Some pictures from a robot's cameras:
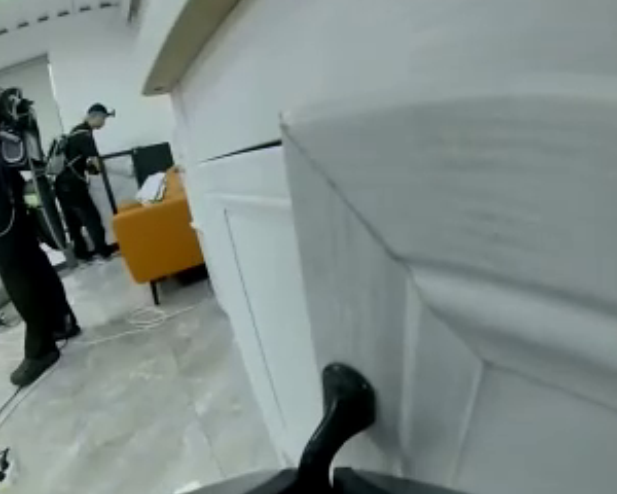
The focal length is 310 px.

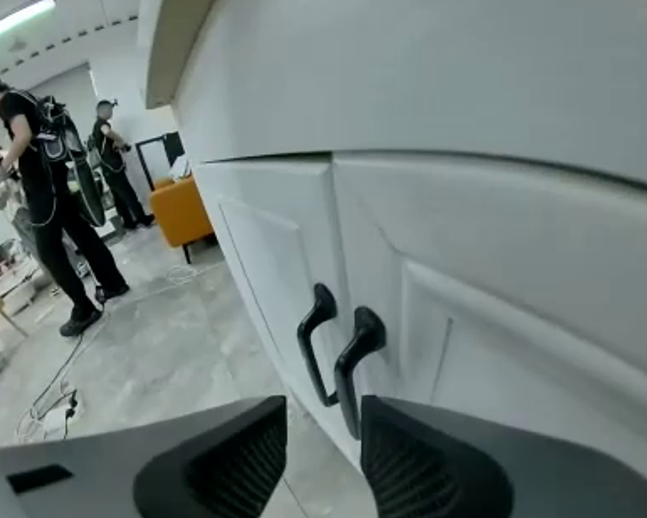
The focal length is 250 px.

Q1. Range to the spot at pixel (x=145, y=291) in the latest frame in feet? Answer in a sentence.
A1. The spot at pixel (x=145, y=291) in the latest frame sits about 4.9 feet away.

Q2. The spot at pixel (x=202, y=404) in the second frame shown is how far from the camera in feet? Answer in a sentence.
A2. I'd estimate 2.4 feet.

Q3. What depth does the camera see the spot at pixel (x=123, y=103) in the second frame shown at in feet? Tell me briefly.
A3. Depth: 8.7 feet.

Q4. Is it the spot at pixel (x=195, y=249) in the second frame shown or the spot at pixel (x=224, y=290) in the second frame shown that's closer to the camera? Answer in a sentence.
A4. Pretty sure it's the spot at pixel (x=224, y=290) in the second frame shown.

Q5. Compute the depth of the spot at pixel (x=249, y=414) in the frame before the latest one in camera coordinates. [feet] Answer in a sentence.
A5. That's 2.7 feet.

